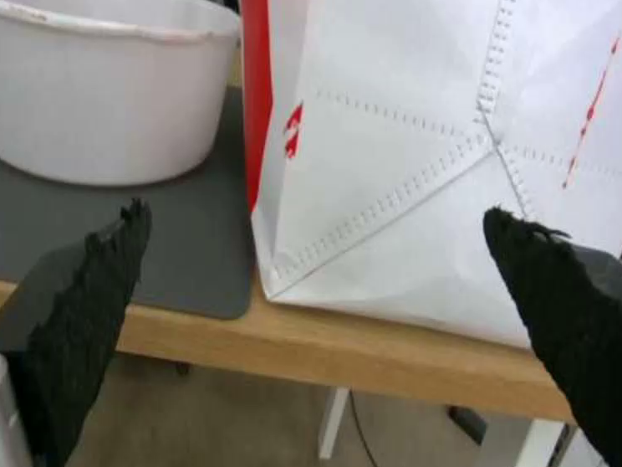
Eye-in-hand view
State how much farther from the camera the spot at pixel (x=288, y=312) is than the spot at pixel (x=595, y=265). 15.9 cm
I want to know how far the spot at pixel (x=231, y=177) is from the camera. 37.0 cm
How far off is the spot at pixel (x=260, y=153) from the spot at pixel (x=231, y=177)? 13.9 cm
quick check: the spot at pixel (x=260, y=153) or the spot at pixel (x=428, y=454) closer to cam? the spot at pixel (x=260, y=153)
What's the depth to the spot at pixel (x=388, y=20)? 19.3 cm
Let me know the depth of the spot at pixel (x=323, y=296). 24.6 cm
